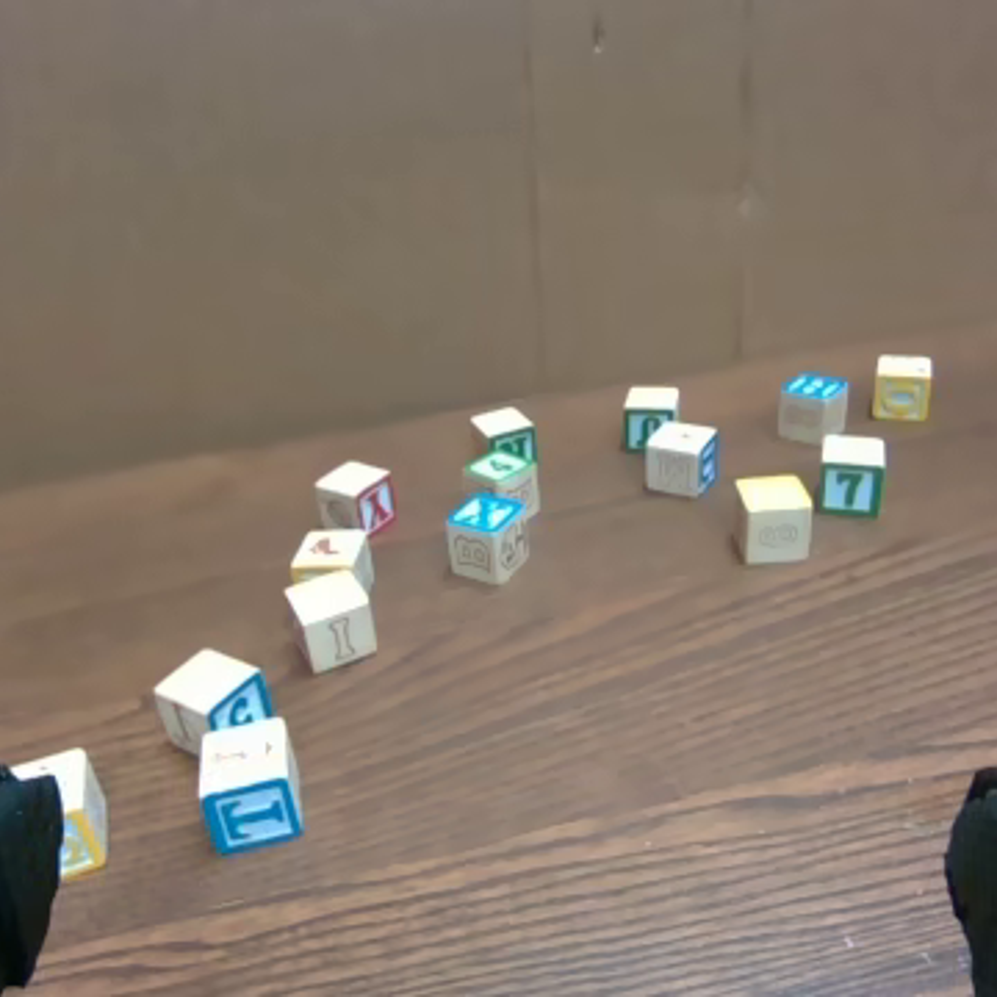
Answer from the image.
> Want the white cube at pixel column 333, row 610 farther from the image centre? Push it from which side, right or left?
Right.
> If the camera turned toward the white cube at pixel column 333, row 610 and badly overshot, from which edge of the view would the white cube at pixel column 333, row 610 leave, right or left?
Right.
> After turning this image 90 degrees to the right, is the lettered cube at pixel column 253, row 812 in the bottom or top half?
Top.
